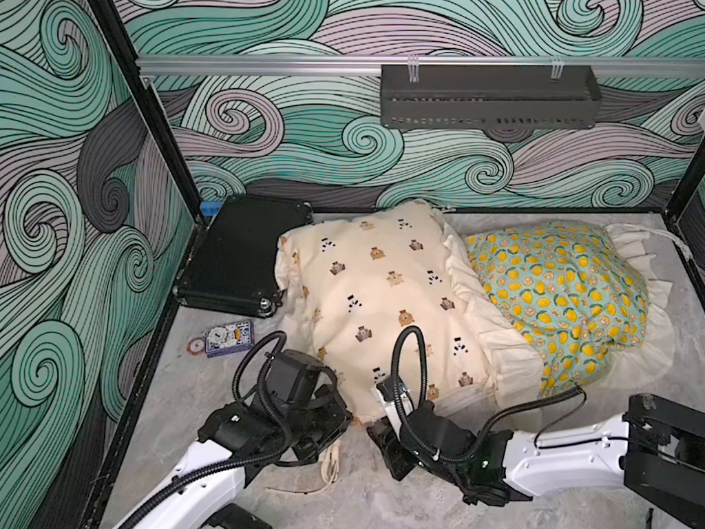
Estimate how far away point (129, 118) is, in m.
0.997
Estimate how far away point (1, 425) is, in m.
0.688
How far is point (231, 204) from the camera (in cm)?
117.5
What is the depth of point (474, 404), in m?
0.915
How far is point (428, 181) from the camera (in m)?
1.208
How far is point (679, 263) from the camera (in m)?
1.131
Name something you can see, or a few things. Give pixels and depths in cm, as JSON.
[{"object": "blue playing card box", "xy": [230, 337], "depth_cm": 98.9}]
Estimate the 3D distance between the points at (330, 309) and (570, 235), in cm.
51.0
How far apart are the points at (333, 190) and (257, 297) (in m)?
0.362
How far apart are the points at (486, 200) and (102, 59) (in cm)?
84.9
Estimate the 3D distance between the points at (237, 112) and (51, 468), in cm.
72.8
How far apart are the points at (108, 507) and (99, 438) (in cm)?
13.6
